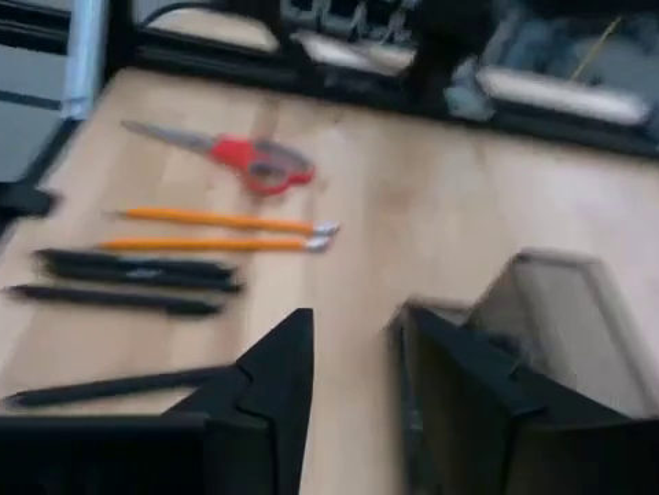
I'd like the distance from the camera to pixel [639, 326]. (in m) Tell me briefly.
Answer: Seen from the camera, pixel [639, 326] lies at a depth of 0.391 metres.
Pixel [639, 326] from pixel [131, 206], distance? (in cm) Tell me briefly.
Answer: In the real scene, pixel [639, 326] and pixel [131, 206] are separated by 44.5 centimetres, point to point.
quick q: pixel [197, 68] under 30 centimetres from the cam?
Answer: No.
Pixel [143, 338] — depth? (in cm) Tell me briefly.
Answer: Pixel [143, 338] is at a depth of 28.8 centimetres.
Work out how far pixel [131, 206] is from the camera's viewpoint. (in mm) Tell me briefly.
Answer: Relative to the camera, pixel [131, 206] sits at a depth of 358 millimetres.
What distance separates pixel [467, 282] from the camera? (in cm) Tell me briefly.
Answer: Seen from the camera, pixel [467, 282] lies at a depth of 38.4 centimetres.
